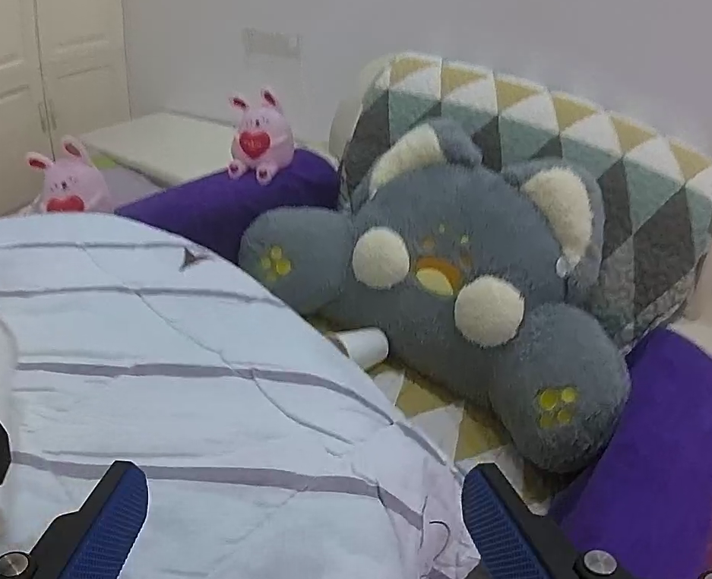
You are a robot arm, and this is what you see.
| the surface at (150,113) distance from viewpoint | 1.749 metres |
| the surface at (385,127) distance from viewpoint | 0.831 metres |
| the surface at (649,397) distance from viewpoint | 0.442 metres |
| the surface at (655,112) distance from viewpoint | 0.681 metres |
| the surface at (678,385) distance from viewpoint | 0.453 metres |
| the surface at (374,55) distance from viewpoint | 1.029 metres |
